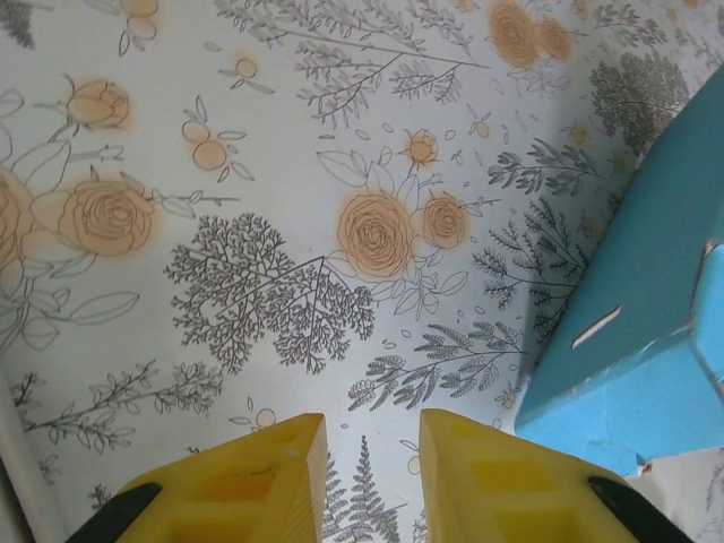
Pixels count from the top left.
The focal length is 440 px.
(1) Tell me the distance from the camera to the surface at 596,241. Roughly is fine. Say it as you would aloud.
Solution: two hundred eighty-seven millimetres
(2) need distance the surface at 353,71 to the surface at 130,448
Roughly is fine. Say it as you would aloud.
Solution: one hundred eighty millimetres
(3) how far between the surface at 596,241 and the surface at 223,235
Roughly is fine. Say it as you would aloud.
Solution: two hundred thirty-eight millimetres
